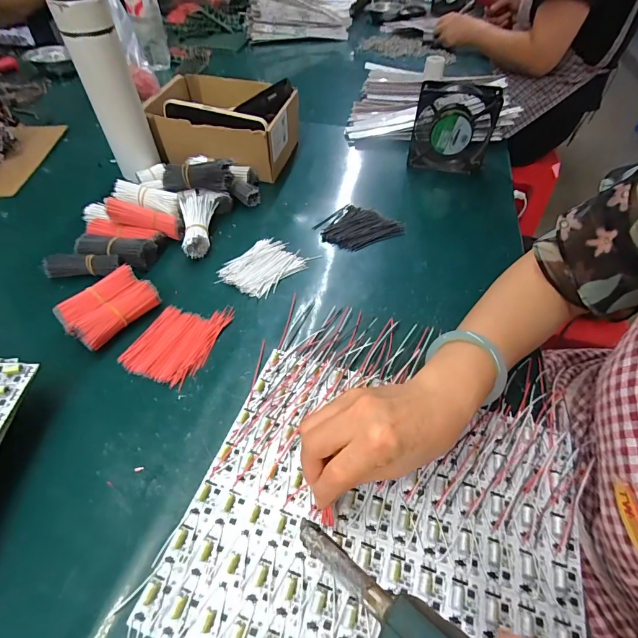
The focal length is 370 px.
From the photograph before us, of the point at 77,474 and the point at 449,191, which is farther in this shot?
the point at 449,191

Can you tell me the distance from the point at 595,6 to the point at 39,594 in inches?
51.87

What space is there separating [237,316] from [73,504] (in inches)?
8.88

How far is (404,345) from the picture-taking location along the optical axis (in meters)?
0.39

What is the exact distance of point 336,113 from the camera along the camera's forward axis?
0.75 meters

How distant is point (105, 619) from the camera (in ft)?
0.80

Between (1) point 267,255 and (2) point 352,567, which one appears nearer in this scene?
(2) point 352,567

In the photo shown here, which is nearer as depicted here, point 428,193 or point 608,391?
point 608,391

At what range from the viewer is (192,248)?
474mm

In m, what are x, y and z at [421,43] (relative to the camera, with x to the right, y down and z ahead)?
(0.290, -0.774, 1.044)

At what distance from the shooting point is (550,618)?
245mm

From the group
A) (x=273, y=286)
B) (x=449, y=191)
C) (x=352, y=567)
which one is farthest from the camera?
(x=449, y=191)

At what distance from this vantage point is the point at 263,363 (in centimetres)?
38.0

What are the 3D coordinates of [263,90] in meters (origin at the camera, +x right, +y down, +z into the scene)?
(-0.094, -0.387, 0.627)

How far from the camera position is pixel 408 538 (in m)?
0.28

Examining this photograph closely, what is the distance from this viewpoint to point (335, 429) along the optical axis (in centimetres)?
25.5

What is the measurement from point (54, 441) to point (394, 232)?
0.46 meters

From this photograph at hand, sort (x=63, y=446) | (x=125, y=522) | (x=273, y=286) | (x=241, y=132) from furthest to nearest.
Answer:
1. (x=241, y=132)
2. (x=273, y=286)
3. (x=63, y=446)
4. (x=125, y=522)

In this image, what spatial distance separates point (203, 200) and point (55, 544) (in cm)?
41.6

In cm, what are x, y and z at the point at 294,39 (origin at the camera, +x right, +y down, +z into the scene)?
(-7.5, -84.0, 111.9)

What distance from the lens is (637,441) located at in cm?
21.3

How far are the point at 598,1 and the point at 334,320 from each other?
994mm

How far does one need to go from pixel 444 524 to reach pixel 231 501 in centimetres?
16.8
